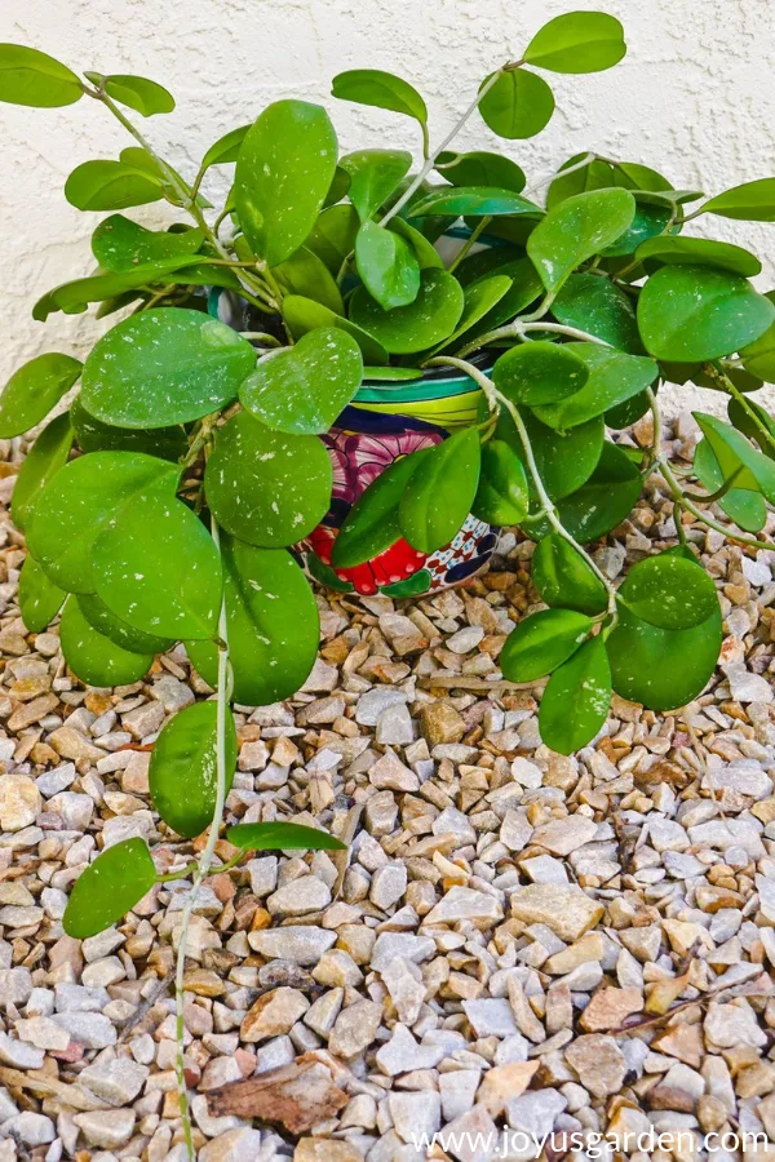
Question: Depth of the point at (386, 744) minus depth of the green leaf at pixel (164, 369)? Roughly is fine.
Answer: 18 centimeters

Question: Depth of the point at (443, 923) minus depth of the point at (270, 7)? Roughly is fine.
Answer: -26 centimeters

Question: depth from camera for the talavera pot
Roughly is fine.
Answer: 116 centimeters

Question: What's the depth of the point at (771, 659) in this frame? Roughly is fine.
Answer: 129 centimeters

